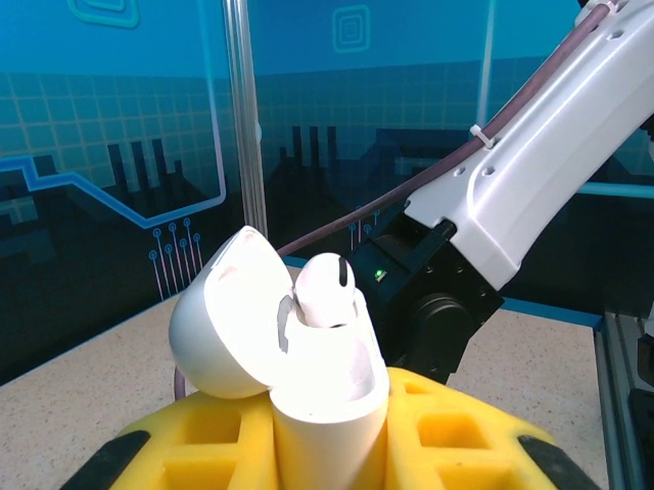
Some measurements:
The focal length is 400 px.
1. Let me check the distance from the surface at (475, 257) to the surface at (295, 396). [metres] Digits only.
0.160
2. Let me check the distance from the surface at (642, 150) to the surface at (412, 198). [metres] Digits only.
0.541
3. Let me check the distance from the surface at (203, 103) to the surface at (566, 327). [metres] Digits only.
0.779
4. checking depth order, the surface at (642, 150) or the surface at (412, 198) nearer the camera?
surface at (412, 198)
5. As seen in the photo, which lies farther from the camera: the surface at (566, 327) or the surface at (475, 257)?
surface at (566, 327)
